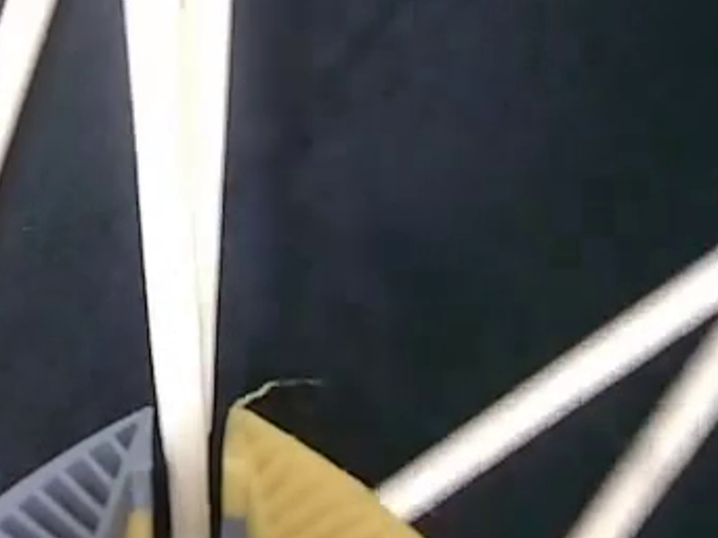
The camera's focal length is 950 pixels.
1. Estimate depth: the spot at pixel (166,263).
Close to 12 cm.
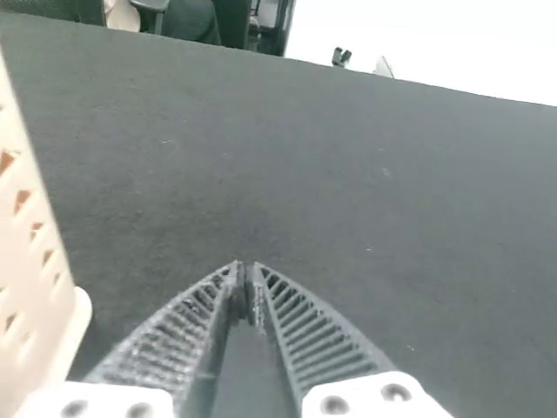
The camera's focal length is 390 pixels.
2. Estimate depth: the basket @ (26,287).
Close to 14 cm.
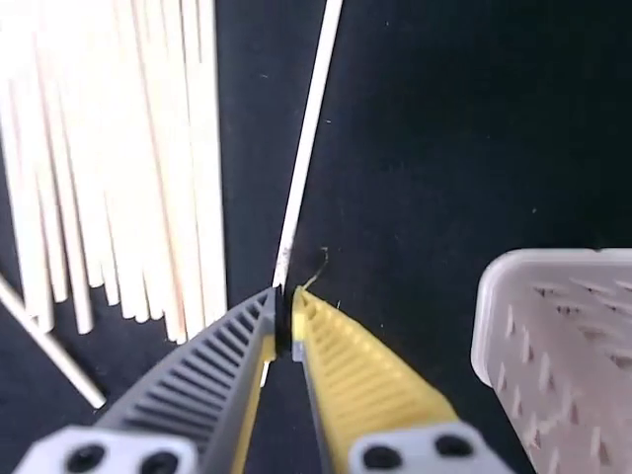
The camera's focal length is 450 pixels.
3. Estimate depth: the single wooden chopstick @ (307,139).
Close to 18 cm.
